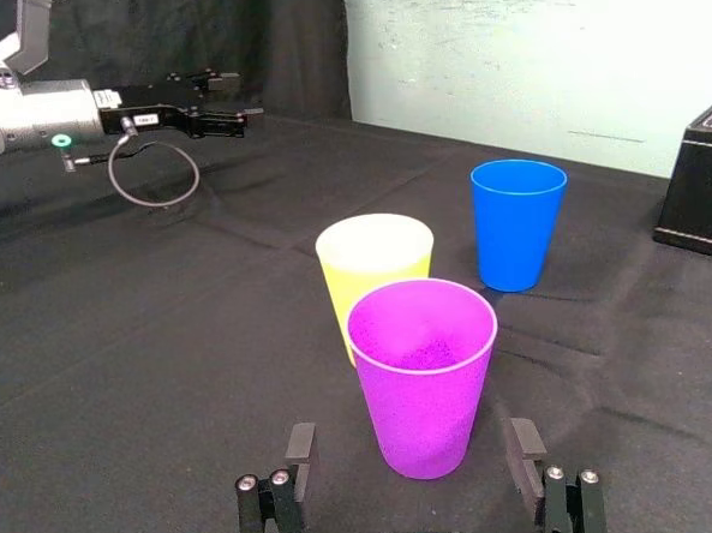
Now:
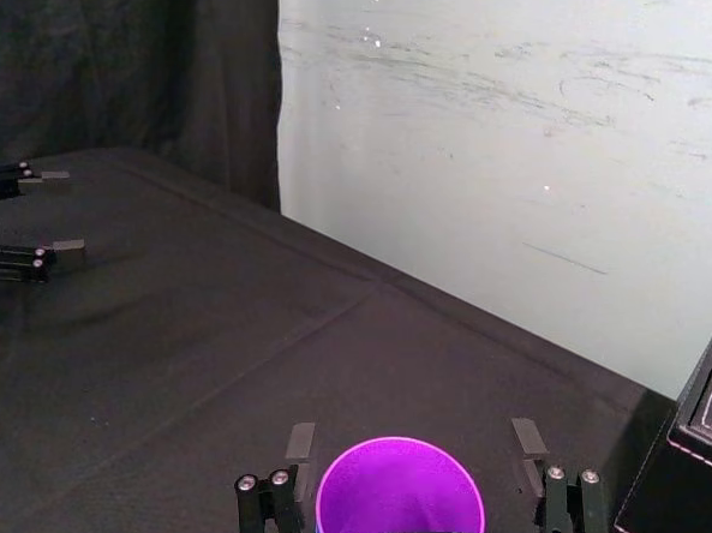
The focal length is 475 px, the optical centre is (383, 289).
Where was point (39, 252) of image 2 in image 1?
[239, 115]
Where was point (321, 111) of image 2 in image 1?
[378, 53]
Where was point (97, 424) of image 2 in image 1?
[291, 224]
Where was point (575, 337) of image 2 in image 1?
hidden
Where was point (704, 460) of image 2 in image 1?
[706, 144]
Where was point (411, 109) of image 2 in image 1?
[459, 34]
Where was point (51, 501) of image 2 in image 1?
[281, 252]
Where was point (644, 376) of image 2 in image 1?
hidden
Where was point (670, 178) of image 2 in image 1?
[691, 41]
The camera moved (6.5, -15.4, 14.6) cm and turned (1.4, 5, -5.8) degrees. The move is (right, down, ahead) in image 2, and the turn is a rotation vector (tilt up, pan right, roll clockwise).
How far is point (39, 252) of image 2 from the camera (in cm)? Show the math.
Same point in image 1: (239, 115)
Lens distortion: small
Corrected for the turn = (239, 115) rotated by (-1.4, -5, 5.8) degrees = (212, 107)
Parallax in x = 212 − 39 = 173 px
Pixels from centre = 212 − 383 = -171 px
Depth = (focal length × move right − pixels from centre × move ahead) ÷ parallax = (475 × 6.5 − (-171) × 14.6) ÷ 173 = (3087.5 − (-2496.6)) ÷ 173 = 5584.1 ÷ 173 = 32.3 cm
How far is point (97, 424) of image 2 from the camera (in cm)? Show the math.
Same point in image 1: (291, 224)
Lens distortion: small
Corrected for the turn = (291, 224) rotated by (-1.4, -5, 5.8) degrees = (254, 223)
Parallax in y = 223 − 424 = -201 px
Pixels from centre = 223 − 289 = -66 px
Depth = (focal length × move down − pixels from centre × move ahead) ÷ parallax = (475 × (-15.4) − (-66) × 14.6) ÷ (-201) = (-7315 − (-963.6)) ÷ (-201) = -6351.4 ÷ (-201) = 31.6 cm
